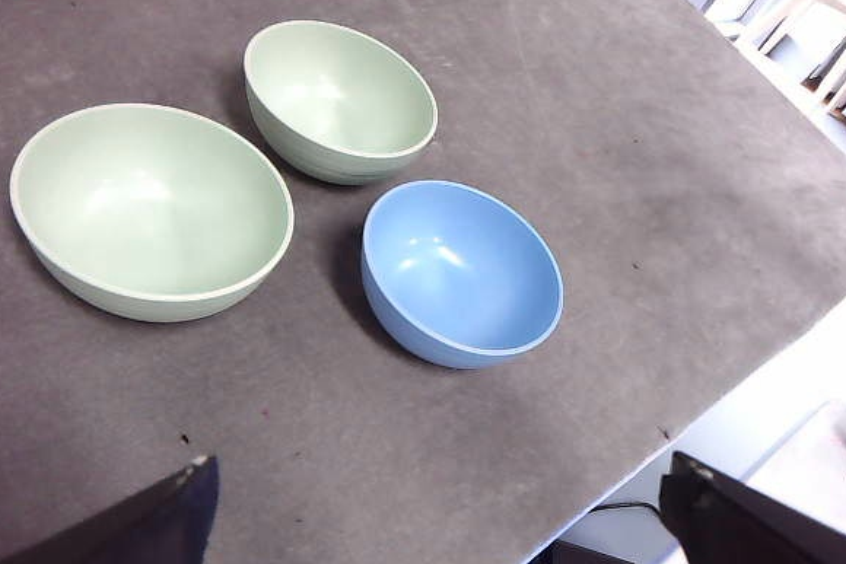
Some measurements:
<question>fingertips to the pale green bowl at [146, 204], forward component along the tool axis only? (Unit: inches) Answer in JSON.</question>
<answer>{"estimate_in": 11.4}</answer>
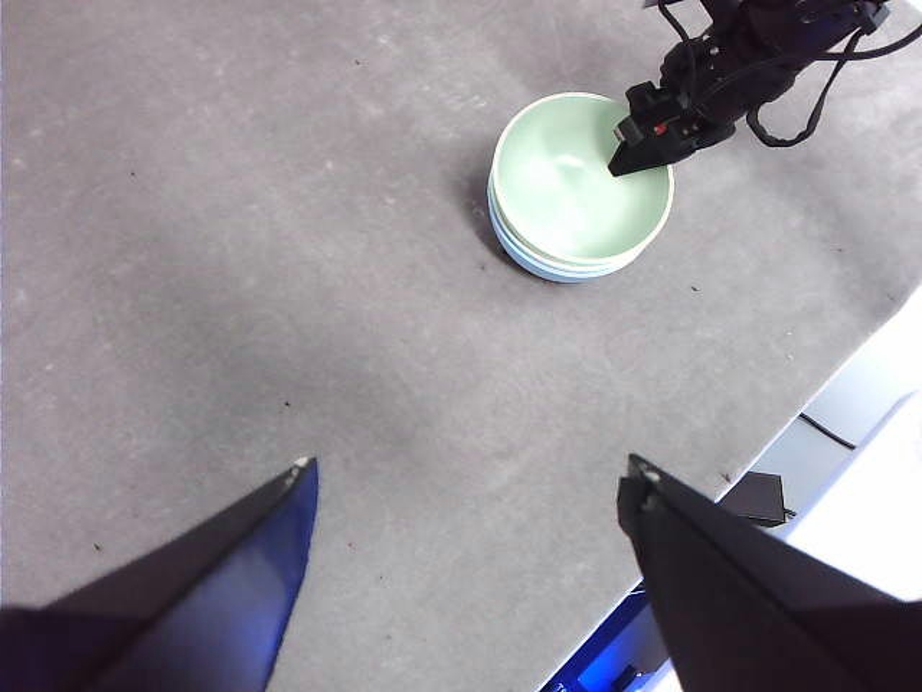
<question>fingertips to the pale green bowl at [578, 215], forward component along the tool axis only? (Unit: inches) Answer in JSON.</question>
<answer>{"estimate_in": 17.2}</answer>
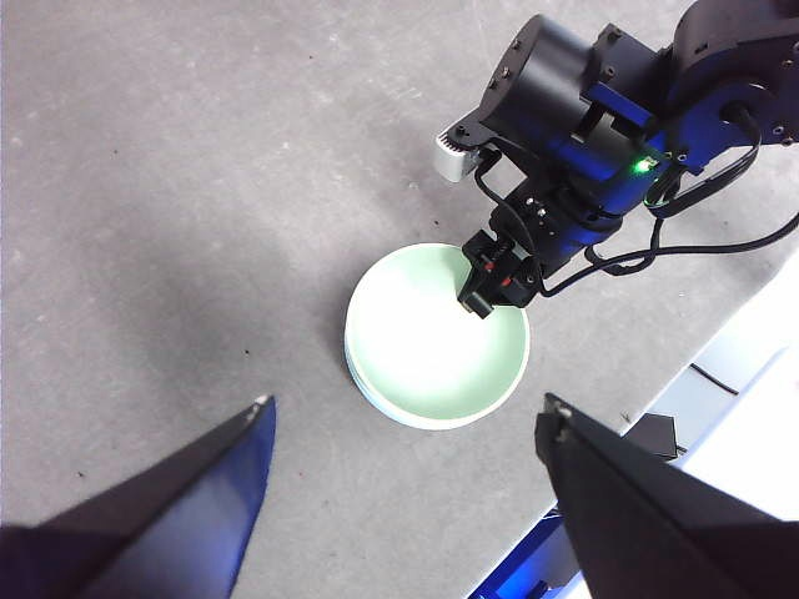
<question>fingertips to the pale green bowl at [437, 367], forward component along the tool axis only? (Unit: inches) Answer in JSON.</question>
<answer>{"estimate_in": 12.1}</answer>
